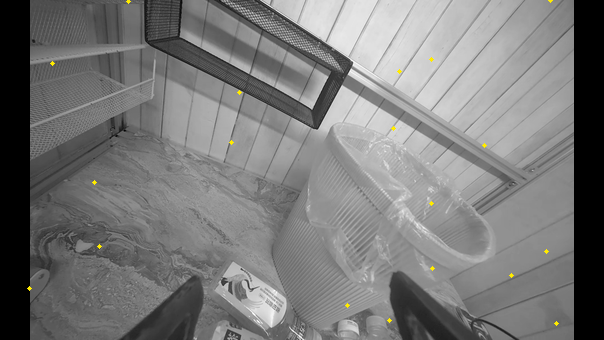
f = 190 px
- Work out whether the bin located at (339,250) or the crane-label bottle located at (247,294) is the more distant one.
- That would be the crane-label bottle.
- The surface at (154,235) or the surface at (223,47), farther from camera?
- The surface at (223,47) is the more distant one.
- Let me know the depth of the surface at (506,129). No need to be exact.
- Depth: 567 mm.
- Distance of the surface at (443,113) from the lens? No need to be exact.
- About 546 mm from the camera.
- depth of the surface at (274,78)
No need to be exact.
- The surface at (274,78) sits about 487 mm away.
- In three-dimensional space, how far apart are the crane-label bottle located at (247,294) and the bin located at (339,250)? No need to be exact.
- They're about 164 mm apart.
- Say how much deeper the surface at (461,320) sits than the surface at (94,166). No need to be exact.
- About 130 mm further away.
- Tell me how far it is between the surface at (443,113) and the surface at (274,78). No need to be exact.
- Close to 485 mm.
